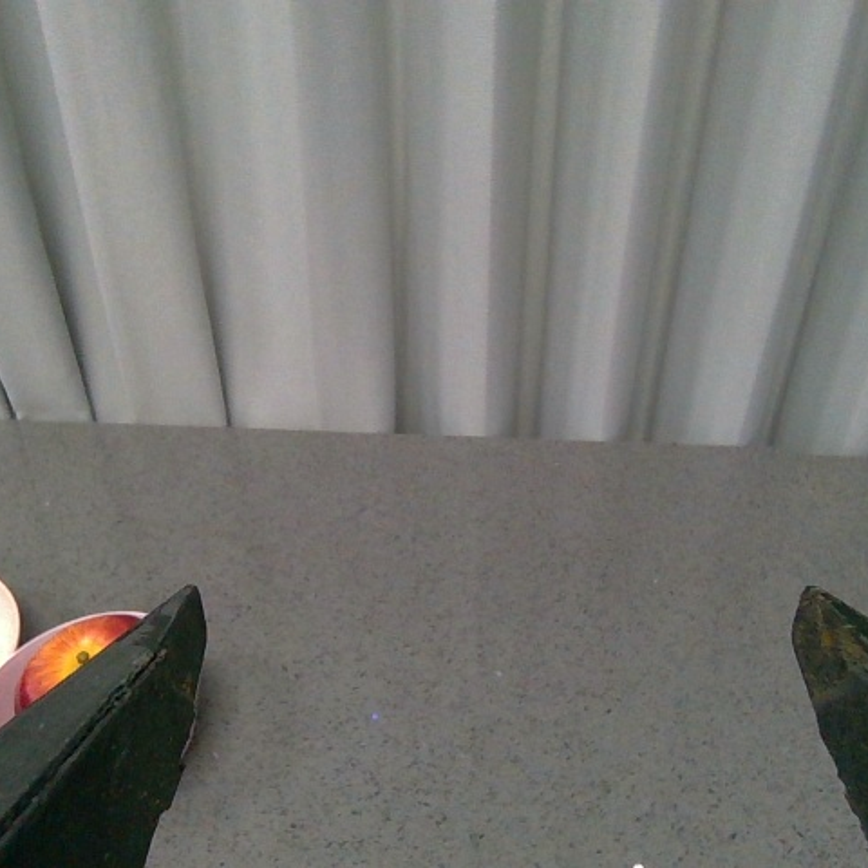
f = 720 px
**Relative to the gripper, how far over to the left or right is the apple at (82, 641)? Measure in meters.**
0.198 meters left.

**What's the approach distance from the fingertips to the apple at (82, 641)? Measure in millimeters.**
About 210 millimeters.

